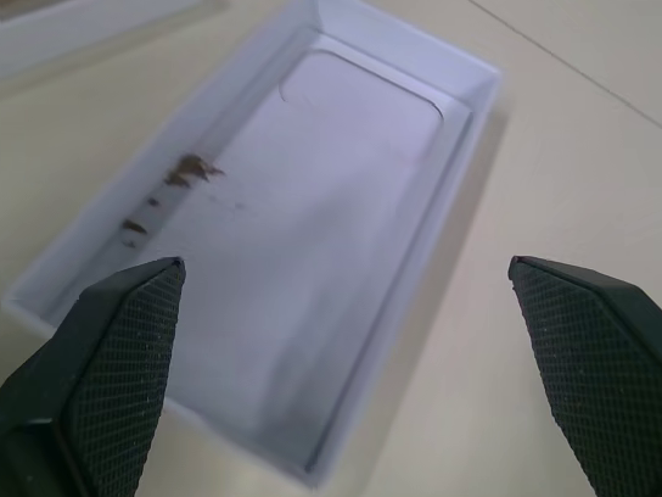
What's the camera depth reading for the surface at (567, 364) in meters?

0.084 m

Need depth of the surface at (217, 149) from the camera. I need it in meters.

0.201 m

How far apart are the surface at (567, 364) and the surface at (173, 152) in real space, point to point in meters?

0.158 m

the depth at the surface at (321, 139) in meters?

0.216 m

